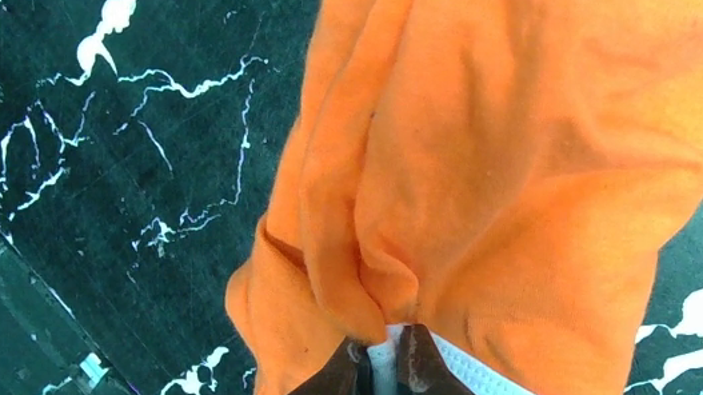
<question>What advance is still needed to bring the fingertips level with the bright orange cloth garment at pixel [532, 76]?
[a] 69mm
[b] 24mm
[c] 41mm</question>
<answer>b</answer>
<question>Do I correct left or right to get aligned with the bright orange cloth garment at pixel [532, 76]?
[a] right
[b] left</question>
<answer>a</answer>
